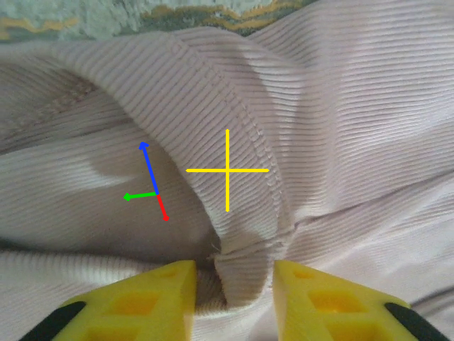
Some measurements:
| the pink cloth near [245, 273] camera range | 3.6in |
